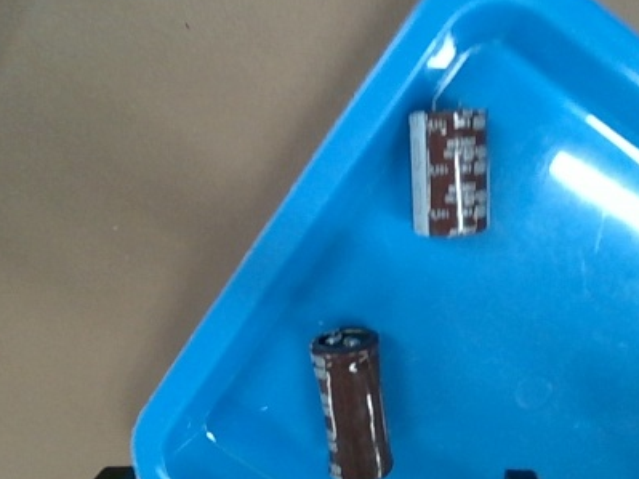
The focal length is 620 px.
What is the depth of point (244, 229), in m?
0.27
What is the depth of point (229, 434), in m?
0.29
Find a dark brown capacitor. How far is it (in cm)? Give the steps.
Location: (345, 356)
Edges: (324, 409), (381, 403)
Span in the image = √((381 − 324)² + (409 − 403)²) = 57 px
True span ≈ 2.3 cm
Depth = focal length × true span / span in the image = 620 × 2.3 / 57 = 25.0 cm
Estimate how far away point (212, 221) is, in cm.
26.5
